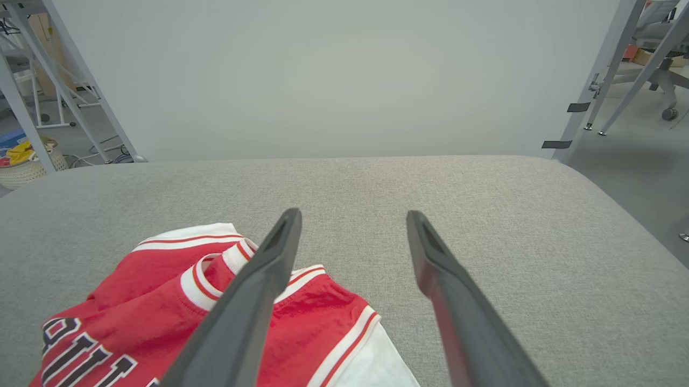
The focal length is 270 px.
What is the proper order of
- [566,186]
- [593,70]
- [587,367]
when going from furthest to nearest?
1. [593,70]
2. [566,186]
3. [587,367]

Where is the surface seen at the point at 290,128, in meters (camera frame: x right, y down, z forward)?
(-0.139, -0.168, 0.686)

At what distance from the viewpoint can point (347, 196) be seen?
14.62 inches

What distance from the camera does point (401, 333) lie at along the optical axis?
22.4cm

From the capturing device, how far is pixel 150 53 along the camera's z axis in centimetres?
59.8

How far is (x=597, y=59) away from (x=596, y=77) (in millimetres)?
39

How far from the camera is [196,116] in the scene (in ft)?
2.272

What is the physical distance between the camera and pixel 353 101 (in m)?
0.625

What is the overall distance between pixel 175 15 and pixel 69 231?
47.4 centimetres

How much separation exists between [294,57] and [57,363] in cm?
58.9

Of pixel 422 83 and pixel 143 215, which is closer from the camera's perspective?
pixel 143 215

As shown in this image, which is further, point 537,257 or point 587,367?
point 537,257

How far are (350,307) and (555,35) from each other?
2.109 ft

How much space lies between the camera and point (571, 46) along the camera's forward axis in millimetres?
509

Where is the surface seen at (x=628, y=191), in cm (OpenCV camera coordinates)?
(124.6, -0.4, 109.9)

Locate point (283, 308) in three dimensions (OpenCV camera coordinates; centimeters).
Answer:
(-5.4, 10.4, 23.5)

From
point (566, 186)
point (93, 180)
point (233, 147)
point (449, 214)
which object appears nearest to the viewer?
point (449, 214)

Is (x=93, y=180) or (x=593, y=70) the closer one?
(x=93, y=180)

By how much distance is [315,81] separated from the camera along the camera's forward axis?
604mm

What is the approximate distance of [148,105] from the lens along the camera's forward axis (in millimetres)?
687

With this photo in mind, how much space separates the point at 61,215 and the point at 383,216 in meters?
0.479

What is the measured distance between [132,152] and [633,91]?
7.331 ft

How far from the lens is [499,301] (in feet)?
0.791
